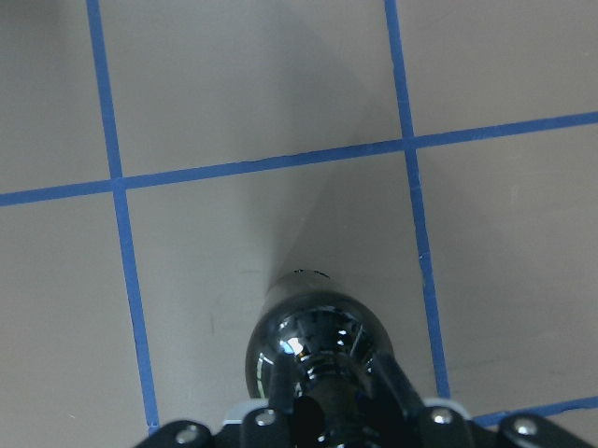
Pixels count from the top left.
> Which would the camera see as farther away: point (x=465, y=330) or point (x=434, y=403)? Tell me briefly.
From the camera's viewpoint, the farther of point (x=465, y=330) and point (x=434, y=403) is point (x=465, y=330).
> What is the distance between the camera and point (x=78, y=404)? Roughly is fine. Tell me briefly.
Measured from the camera, point (x=78, y=404) is 14 inches away.
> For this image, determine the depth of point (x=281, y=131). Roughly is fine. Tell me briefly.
Point (x=281, y=131) appears at a camera distance of 14 inches.
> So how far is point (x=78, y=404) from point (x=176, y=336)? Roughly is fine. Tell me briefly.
The real-world distance between point (x=78, y=404) and point (x=176, y=336) is approximately 4 inches.
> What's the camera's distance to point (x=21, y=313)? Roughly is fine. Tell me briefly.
Seen from the camera, point (x=21, y=313) lies at a depth of 14 inches.
